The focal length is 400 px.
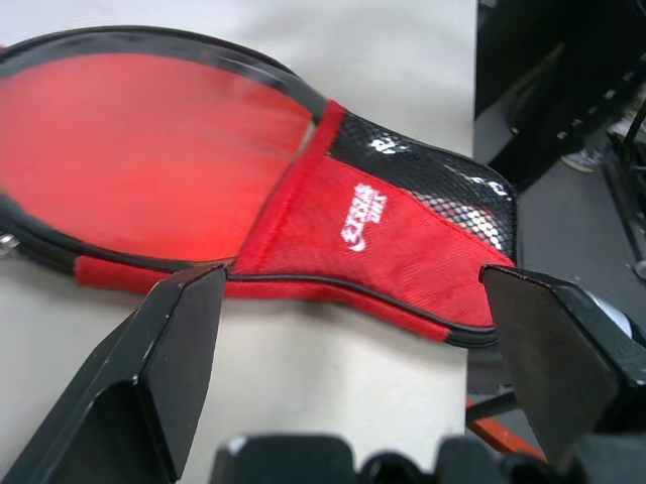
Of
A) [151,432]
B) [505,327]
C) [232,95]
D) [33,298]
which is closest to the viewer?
[151,432]

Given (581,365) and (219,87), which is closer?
(581,365)

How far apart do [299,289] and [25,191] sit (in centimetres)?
10.8

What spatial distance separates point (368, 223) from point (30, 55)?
0.173 meters

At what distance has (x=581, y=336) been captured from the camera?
0.216 ft

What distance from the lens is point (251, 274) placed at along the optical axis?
0.150 m

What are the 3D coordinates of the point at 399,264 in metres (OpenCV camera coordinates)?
(0.032, 0.008, 0.168)

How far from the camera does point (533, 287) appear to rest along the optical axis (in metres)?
0.080

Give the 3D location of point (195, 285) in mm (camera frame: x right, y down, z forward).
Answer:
(-25, 8, 80)

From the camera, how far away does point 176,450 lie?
0.067 metres

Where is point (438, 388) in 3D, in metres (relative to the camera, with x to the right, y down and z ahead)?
(0.048, 0.059, 0.164)

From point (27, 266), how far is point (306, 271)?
101mm

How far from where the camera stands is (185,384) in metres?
0.072

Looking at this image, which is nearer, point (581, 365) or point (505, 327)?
point (581, 365)

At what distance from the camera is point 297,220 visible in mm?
165

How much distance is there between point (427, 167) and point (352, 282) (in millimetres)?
87

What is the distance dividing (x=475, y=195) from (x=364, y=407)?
122mm

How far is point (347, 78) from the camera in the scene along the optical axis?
29.2cm

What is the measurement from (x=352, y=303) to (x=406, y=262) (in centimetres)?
2.9

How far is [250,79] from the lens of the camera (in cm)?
22.9

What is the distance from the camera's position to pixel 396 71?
320 mm

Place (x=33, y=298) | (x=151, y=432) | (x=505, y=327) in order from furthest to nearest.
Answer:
1. (x=33, y=298)
2. (x=505, y=327)
3. (x=151, y=432)
